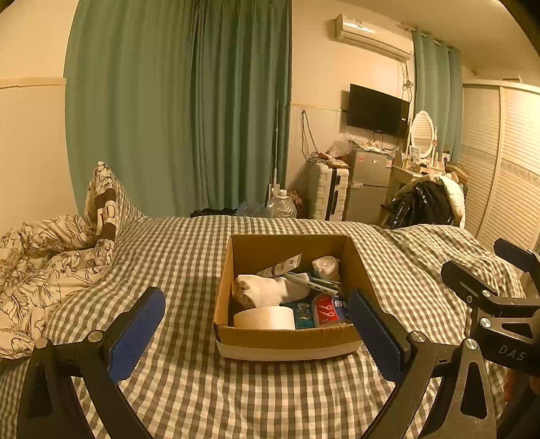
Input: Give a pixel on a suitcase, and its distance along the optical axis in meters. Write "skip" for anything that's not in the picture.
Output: (x=328, y=192), 1.807 metres
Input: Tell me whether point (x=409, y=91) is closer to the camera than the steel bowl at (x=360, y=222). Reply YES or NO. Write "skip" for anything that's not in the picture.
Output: skip
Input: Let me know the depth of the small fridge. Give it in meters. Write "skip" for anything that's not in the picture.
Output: Depth: 1.816 metres.
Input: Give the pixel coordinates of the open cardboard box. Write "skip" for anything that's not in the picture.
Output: (x=283, y=338)
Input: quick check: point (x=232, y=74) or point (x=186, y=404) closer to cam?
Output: Point (x=186, y=404) is nearer.
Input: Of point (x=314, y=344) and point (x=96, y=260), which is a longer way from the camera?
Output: Farther: point (x=96, y=260)
